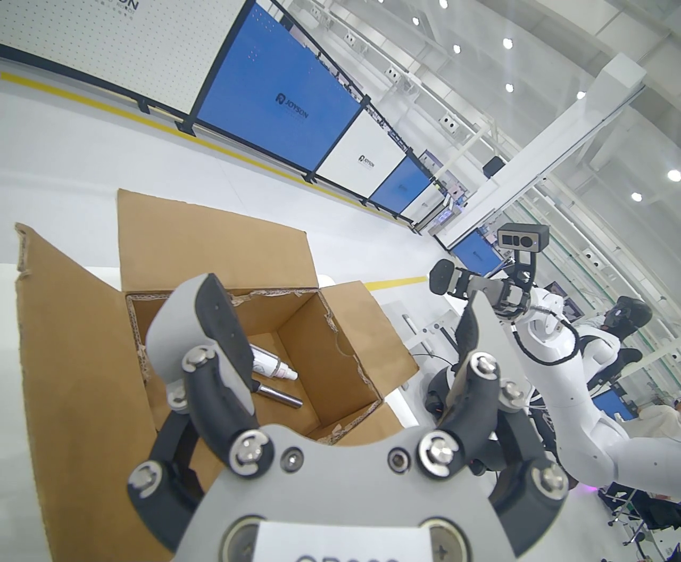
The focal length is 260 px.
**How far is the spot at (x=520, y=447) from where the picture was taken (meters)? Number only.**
0.071

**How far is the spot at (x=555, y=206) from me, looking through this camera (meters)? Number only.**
6.968

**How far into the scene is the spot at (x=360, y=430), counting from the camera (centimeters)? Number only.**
34.4

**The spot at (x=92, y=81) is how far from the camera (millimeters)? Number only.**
1432

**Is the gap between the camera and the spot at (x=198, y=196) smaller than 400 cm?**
yes

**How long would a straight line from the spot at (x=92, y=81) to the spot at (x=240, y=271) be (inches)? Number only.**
86.5

